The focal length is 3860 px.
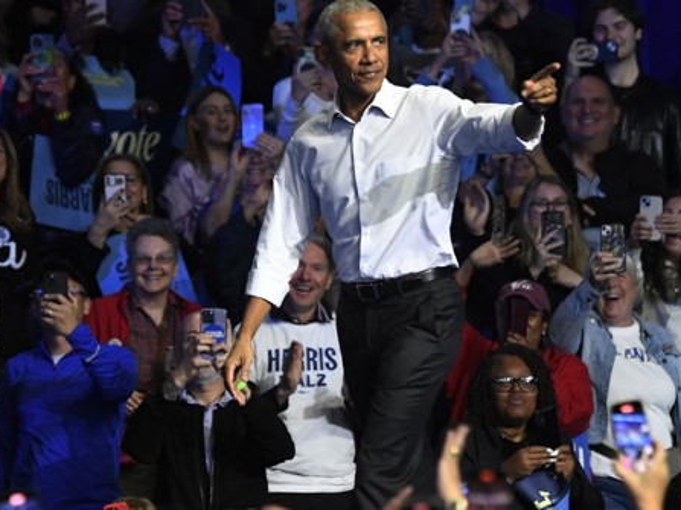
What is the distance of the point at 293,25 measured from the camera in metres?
19.1

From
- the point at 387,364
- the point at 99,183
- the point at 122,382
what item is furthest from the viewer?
the point at 99,183

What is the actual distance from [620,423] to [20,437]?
15.7 feet

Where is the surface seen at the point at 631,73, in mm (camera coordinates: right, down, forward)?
(1396, -870, 18525)

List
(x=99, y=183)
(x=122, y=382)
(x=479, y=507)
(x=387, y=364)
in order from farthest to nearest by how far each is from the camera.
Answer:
(x=99, y=183)
(x=122, y=382)
(x=387, y=364)
(x=479, y=507)

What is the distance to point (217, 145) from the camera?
58.8 feet

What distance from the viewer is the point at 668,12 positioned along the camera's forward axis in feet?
65.8

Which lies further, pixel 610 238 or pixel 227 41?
pixel 227 41

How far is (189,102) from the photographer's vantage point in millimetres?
18043

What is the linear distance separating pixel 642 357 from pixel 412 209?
5.25 meters

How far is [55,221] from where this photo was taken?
1765cm

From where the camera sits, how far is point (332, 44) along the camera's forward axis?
10508 millimetres

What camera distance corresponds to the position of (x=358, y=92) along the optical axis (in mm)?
10594

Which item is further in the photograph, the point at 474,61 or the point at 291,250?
the point at 474,61

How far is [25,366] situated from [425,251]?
446cm

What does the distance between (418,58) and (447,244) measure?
8108 mm

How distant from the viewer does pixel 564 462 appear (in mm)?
13857

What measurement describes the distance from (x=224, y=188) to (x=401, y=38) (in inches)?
79.3

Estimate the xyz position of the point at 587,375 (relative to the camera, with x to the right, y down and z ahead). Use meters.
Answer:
(0.97, 0.48, 15.24)

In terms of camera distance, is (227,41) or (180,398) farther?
(227,41)

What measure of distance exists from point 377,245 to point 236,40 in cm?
927

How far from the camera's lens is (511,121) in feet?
32.2

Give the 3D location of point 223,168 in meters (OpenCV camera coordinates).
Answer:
(-0.55, -0.40, 17.93)
